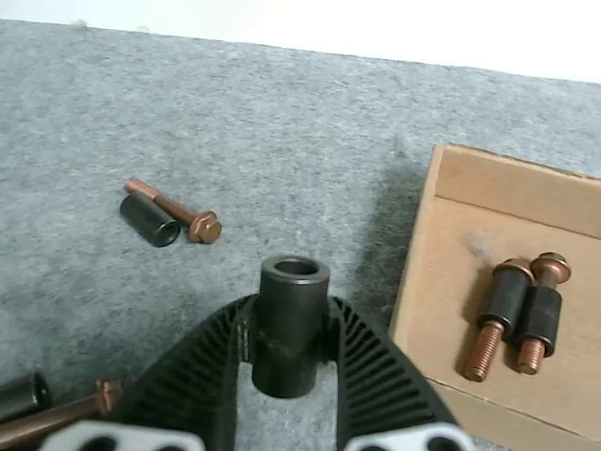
**Question:** Looking at the upright sleeve, how wide is it, in cm?
**Answer:** approximately 2.2 cm

**Question:** Along whichever side is longest, how long is the upright sleeve, in cm?
**Answer:** approximately 4.1 cm

**Question:** which one is more distant the upright sleeve or the cardboard box
**Answer:** the cardboard box

